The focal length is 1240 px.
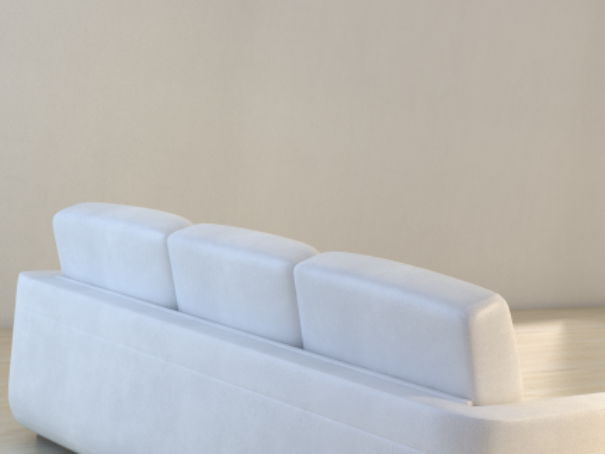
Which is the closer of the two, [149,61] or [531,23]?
[149,61]

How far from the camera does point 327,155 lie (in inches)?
300

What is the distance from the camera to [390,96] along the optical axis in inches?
312

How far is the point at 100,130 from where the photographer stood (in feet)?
21.4

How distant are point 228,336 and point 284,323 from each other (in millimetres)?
168

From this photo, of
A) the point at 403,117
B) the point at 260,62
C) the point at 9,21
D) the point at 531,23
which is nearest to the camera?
the point at 9,21

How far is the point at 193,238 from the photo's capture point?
3.70 m

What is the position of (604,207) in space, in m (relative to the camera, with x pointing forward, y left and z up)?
(9.71, -2.37, 0.15)

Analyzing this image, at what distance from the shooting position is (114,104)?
21.5ft

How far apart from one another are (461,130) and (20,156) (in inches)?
131

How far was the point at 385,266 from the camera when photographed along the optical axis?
10.6 feet

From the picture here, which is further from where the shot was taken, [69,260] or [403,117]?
[403,117]

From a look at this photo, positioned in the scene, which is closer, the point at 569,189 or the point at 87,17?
the point at 87,17

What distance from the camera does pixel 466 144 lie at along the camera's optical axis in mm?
8485

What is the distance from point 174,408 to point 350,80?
4.35m

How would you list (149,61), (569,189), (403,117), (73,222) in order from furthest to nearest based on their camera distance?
(569,189) → (403,117) → (149,61) → (73,222)

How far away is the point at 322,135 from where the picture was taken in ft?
24.8

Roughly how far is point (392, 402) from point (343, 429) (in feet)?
0.61

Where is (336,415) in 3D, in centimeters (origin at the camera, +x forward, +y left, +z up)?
(312, -9, -47)

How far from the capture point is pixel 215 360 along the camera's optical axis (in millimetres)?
3480

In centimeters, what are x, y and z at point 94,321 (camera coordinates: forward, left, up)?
(392, 65, -30)

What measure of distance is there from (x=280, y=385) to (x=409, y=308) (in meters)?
0.45

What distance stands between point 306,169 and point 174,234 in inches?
149
